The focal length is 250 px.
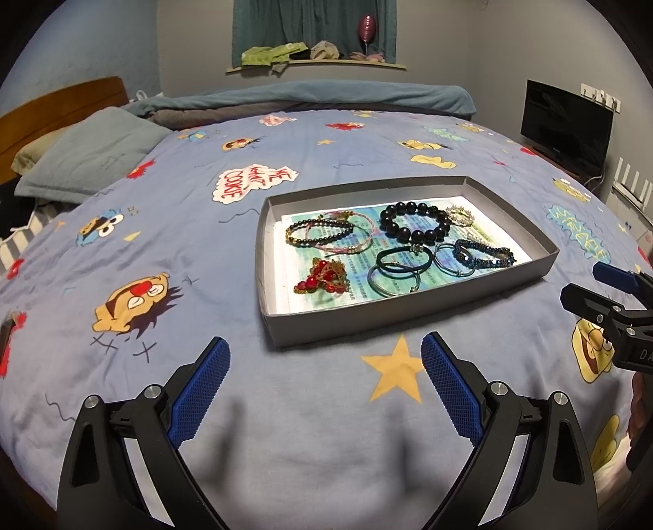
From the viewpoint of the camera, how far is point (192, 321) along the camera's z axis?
0.623 feet

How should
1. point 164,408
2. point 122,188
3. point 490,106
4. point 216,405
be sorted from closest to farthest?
point 164,408 → point 216,405 → point 122,188 → point 490,106

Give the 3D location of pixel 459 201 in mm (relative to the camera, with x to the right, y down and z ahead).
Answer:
(196, -101, 325)

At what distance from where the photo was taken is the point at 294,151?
0.533 meters

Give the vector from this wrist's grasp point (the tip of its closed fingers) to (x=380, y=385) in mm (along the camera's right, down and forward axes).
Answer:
(37, 43, 24)

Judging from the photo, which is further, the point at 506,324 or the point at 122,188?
the point at 122,188

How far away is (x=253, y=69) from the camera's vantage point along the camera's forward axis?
1.604 meters

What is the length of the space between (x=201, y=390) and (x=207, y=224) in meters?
0.280

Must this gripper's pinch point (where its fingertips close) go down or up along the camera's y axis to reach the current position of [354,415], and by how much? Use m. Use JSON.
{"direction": "down", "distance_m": 0.059}

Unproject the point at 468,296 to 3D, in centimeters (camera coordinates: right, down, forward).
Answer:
(11.5, 2.1, 18.0)

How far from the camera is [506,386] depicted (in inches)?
2.53

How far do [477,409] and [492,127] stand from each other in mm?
2369

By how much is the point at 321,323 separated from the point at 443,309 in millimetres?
99

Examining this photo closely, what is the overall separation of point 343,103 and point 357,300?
112.9 centimetres

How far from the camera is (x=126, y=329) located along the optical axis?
0.178 m

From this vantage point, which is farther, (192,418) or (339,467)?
(339,467)

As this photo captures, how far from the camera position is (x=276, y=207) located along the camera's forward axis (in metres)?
0.303

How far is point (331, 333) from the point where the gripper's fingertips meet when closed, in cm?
4.3

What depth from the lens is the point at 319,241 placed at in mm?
265

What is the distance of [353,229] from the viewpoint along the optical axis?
0.930ft

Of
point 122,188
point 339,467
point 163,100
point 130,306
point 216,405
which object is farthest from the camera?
point 163,100

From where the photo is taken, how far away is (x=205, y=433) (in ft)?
0.409

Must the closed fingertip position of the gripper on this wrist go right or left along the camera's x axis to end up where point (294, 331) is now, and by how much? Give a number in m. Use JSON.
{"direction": "left", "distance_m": 0.021}

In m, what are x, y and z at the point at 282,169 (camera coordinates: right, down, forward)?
(-0.083, -0.189, 0.443)

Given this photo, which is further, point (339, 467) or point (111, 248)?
point (111, 248)

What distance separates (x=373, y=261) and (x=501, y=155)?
65.2 centimetres

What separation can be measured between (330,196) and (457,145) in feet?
1.743
